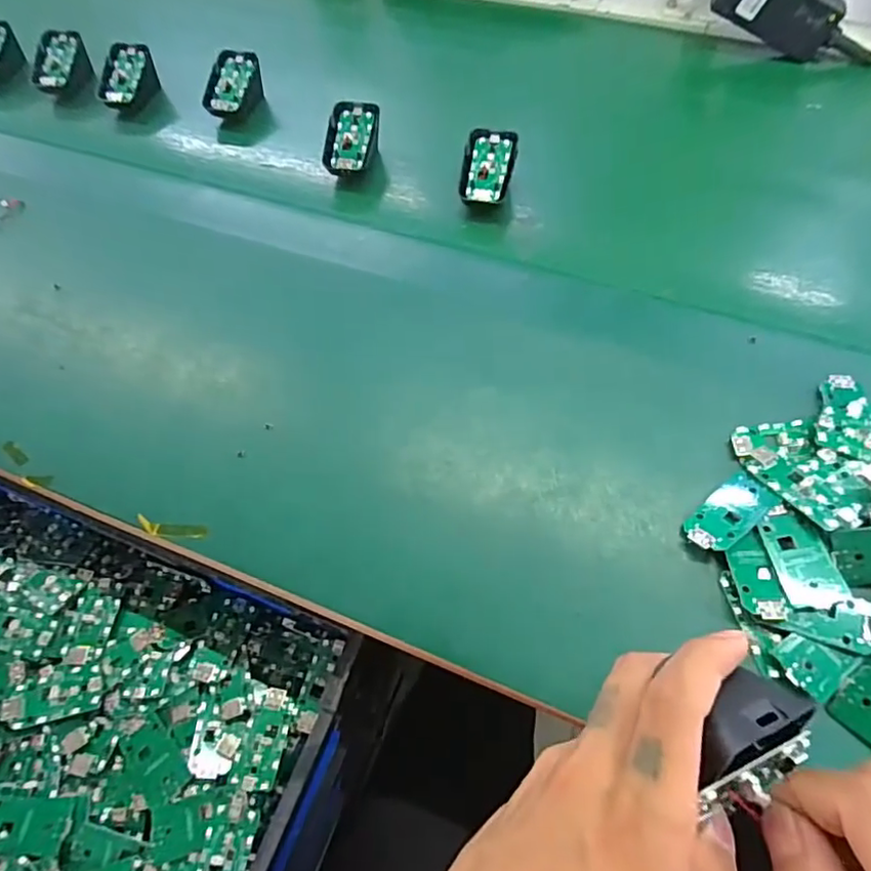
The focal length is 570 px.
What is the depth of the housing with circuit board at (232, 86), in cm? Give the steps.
Edge pixels: (232, 50), (233, 121)
Real size ≈ 7.2 cm
Apparent size = √((233 − 232)² + (121 − 50)²) = 71 px
Depth = focal length × real size / apparent size = 570 × 7.2 / 71 = 57.8 cm
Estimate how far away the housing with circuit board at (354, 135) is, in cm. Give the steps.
Edge pixels: (351, 101), (351, 176)
Real size ≈ 6.8 cm
Apparent size = 176 − 101 = 75 px
Depth = focal length × real size / apparent size = 570 × 6.8 / 75 = 51.7 cm
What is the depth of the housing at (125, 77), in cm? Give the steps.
Edge pixels: (129, 43), (129, 111)
Real size ≈ 7.1 cm
Apparent size = 111 − 43 = 68 px
Depth = focal length × real size / apparent size = 570 × 7.1 / 68 = 59.5 cm
